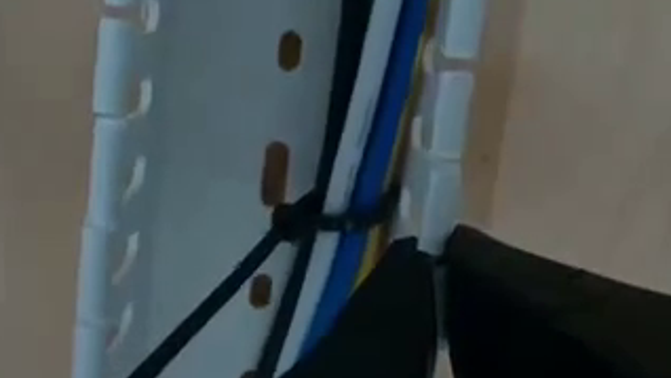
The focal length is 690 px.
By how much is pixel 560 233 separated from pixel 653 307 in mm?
89

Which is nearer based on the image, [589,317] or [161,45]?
[589,317]

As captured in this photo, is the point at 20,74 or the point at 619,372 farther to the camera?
the point at 20,74

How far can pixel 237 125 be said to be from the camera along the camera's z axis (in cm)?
14.0

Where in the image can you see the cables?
(380, 39)

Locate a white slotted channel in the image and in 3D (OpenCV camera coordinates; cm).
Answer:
[209,15], at (-2.4, -3.4, 13.2)

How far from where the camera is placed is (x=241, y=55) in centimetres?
13.5

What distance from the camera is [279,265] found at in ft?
0.489

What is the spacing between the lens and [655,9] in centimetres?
13.9

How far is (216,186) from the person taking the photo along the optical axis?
145 mm

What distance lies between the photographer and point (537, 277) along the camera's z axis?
0.076 meters

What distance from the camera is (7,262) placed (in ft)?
0.479

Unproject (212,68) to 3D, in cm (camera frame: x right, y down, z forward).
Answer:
(-2.4, -2.4, 13.6)

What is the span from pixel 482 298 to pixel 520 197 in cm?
7.3

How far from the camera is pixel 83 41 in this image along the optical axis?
0.136 m

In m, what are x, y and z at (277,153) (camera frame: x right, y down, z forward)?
(-0.012, -0.008, 0.142)

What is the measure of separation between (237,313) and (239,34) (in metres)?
0.061

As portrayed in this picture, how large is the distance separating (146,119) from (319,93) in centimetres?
3.5
